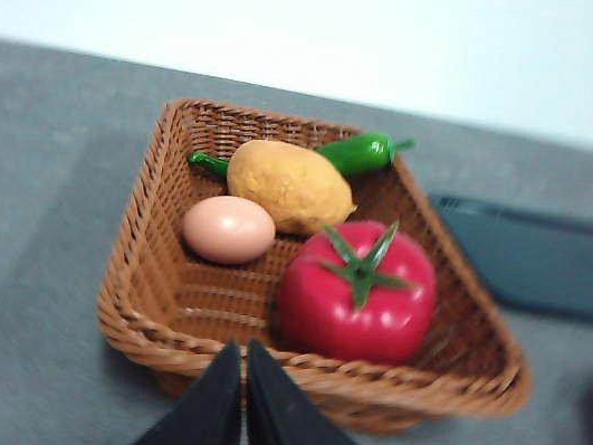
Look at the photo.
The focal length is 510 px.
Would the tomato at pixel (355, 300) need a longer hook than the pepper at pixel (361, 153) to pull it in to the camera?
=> No
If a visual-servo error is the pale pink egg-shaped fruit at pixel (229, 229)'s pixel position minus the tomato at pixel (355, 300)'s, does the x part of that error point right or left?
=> Left
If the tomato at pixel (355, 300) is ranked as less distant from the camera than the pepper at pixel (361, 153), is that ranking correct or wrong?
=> Correct
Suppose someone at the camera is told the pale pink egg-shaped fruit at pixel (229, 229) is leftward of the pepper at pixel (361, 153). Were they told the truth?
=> Yes
